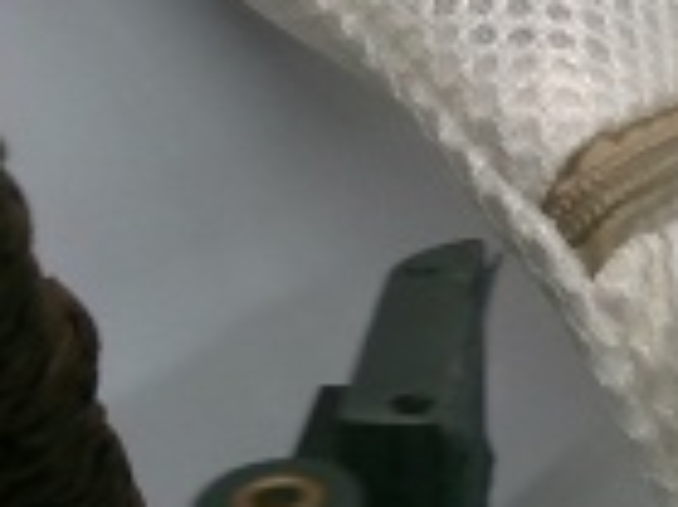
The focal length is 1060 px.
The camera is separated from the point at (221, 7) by 19.3 centimeters.
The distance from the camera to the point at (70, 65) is 18.3 centimeters.
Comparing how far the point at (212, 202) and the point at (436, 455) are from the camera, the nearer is the point at (436, 455).
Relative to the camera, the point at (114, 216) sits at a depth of 16.5 centimeters.
